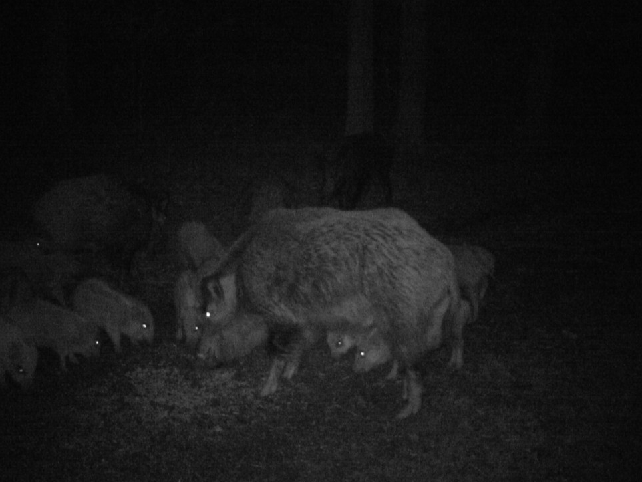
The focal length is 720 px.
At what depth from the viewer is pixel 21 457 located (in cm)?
452

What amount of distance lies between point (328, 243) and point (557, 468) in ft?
6.67

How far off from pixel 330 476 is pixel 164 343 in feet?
8.26

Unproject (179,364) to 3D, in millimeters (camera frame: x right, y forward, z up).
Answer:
(-1173, 5970, -1017)

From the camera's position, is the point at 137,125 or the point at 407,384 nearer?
the point at 407,384

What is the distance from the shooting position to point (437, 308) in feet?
16.2

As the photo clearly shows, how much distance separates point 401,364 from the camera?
16.7 ft

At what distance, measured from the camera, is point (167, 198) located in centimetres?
944

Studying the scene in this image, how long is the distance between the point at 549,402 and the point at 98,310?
3.70 m

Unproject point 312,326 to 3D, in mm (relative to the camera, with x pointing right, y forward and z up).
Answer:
(-59, 5292, -624)

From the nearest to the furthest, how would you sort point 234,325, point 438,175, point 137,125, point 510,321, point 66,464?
point 66,464, point 234,325, point 510,321, point 438,175, point 137,125

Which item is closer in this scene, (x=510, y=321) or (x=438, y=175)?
(x=510, y=321)

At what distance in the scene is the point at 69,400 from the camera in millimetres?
5293

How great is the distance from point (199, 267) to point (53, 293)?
1778 mm

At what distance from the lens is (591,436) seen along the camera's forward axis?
4860mm

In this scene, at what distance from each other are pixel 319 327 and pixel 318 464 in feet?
3.62

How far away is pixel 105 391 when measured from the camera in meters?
5.46

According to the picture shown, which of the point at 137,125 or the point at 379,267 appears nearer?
the point at 379,267

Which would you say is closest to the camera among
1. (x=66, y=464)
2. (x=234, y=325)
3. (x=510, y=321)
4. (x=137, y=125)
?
(x=66, y=464)

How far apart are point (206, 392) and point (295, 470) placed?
1.29 metres

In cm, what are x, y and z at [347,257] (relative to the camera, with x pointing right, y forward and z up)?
(18, 495, -11)

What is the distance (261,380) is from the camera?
18.7ft

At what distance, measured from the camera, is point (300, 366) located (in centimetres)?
597
